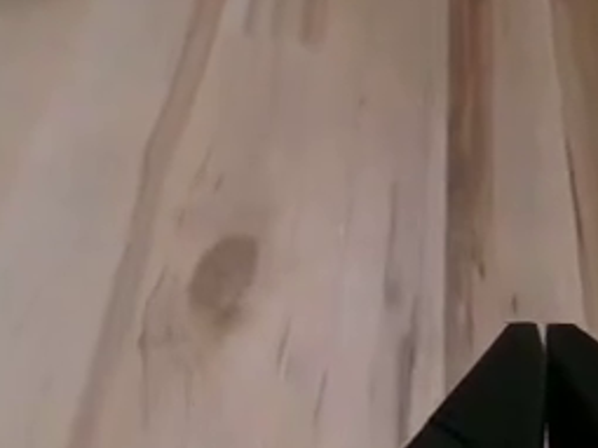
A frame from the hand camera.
Estimate the distance between the camera and the spot at pixel [531, 284]. Measure in inches. Answer in JSON.
=> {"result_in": 9.1}
farther from camera: the spot at pixel [165, 406] or the spot at pixel [120, 181]? Answer in JSON.
=> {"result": "spot at pixel [120, 181]"}
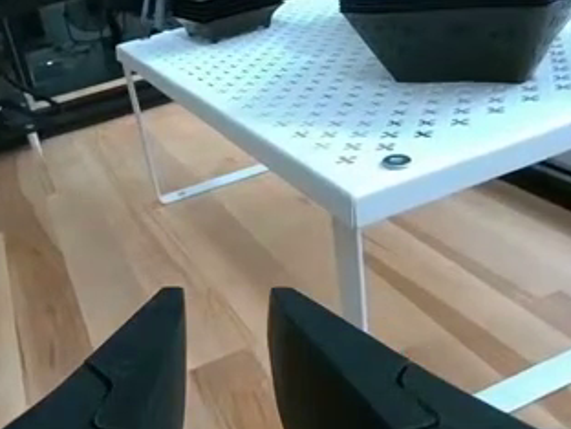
Estimate the distance between the camera and the spot at pixel [454, 175]. Measure in inches. Answer in JSON.
=> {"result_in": 8.1}
farther from camera: the spot at pixel [176, 211] or the spot at pixel [524, 8]? Answer in JSON.
=> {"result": "spot at pixel [176, 211]"}
